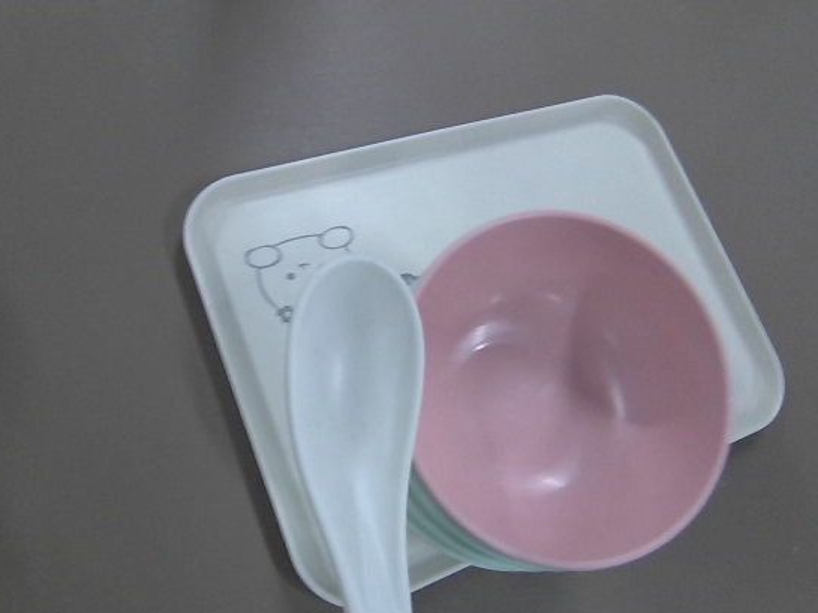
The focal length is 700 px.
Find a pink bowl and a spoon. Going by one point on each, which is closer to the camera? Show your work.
Pink bowl: pixel (573, 445), depth ≈ 31.4 cm
Spoon: pixel (357, 358), depth ≈ 17.2 cm
Comparison: 17.2 < 31.4
Closer: spoon
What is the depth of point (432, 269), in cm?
26.1
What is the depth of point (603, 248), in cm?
28.6
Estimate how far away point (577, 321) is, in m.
0.31
